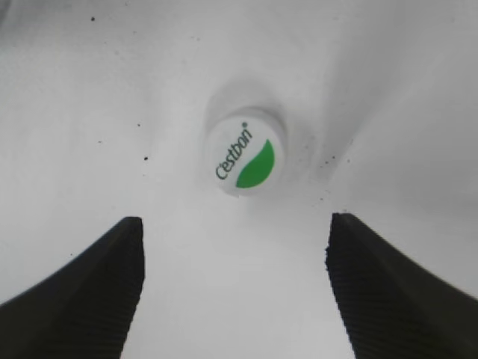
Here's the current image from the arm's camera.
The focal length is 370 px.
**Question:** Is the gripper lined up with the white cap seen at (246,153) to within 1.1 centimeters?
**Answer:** no

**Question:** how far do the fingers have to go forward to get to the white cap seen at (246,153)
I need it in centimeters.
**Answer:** around 2.0 centimeters

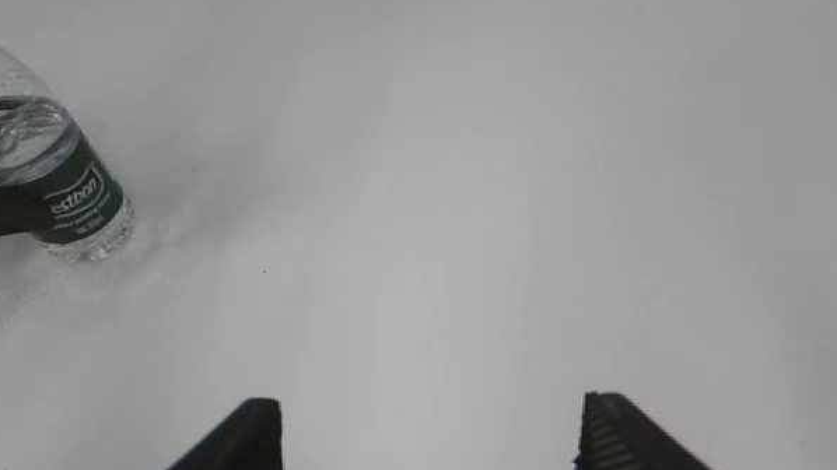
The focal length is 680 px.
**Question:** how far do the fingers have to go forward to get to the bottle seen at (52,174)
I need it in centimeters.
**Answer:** around 26.4 centimeters

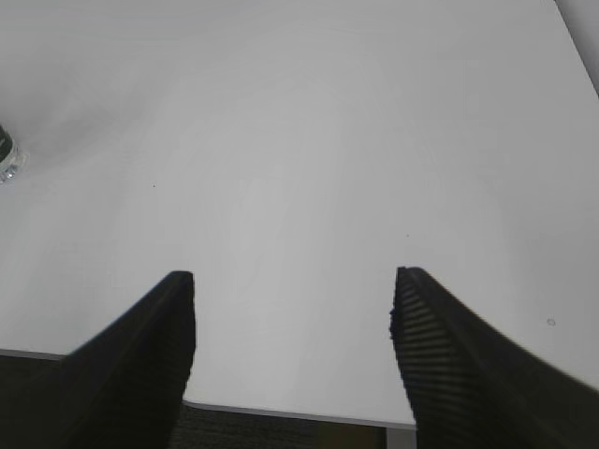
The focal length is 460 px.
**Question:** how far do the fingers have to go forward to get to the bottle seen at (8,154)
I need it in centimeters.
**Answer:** around 30.5 centimeters

